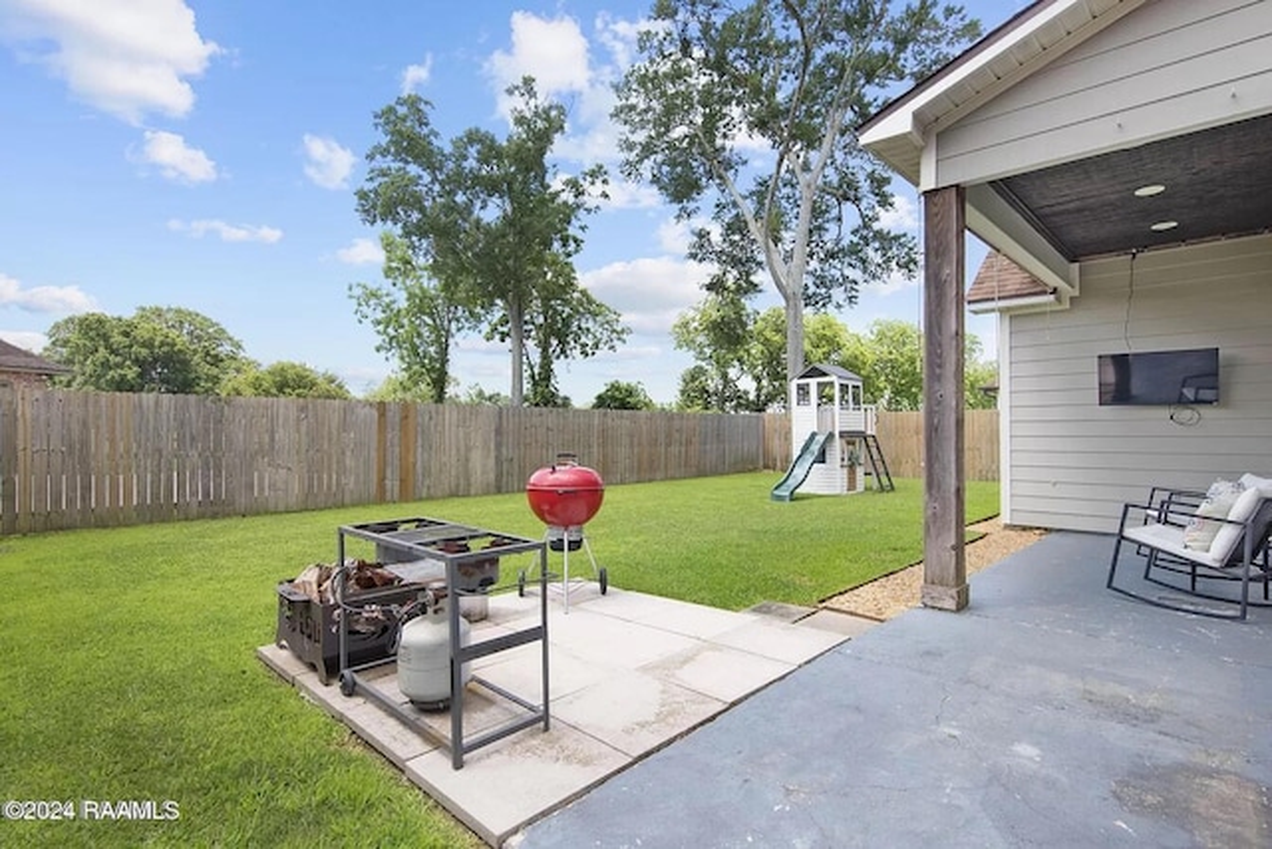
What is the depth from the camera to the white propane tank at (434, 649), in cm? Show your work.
Edges: (444, 601), (409, 702)
Actual span across the view ≈ 39.7 cm
Span in the image = √((444 − 409)² + (702 − 601)²) = 107 px
Focal length ≈ 640 px
Depth = focal length × actual span / span in the image = 640 × 39.7 / 107 = 237.5 cm
